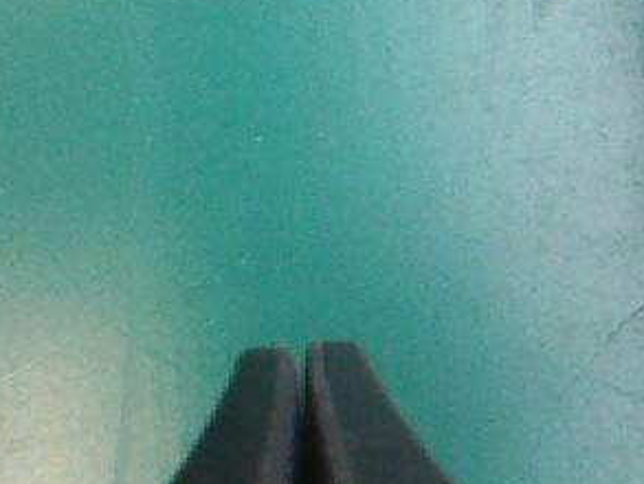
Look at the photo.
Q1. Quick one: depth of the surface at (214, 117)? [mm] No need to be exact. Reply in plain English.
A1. I'd say 307 millimeters.

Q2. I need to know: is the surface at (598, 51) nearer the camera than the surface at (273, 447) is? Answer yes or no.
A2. no

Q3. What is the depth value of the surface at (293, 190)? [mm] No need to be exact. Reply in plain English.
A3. I'd estimate 305 millimeters.

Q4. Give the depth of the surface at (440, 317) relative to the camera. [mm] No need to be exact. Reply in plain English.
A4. About 301 millimeters from the camera.

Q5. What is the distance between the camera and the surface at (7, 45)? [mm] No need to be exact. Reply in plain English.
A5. 312 millimeters or so.

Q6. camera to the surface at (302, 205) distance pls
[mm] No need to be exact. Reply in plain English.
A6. I'd estimate 304 millimeters.

